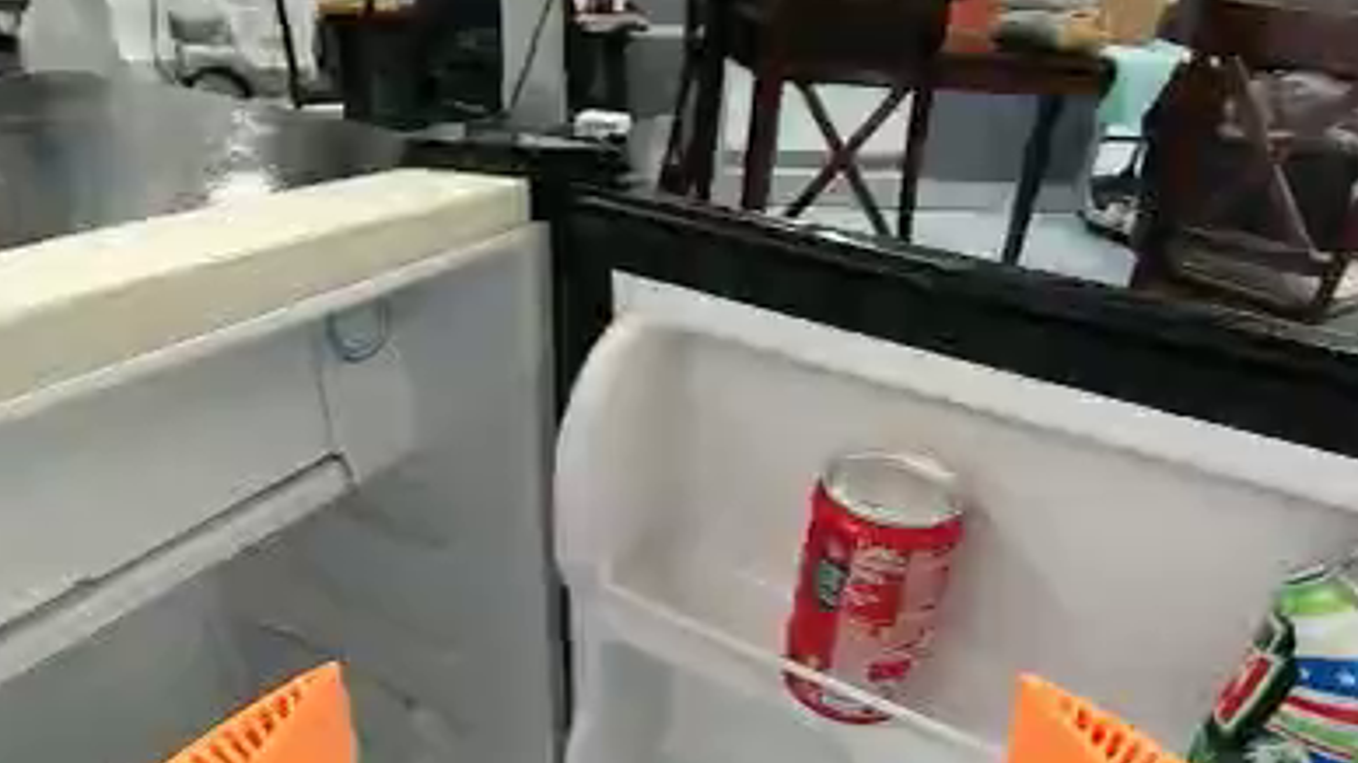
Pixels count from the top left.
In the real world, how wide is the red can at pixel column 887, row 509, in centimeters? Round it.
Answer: 5 cm
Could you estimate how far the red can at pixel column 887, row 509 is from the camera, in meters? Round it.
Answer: 0.30 m
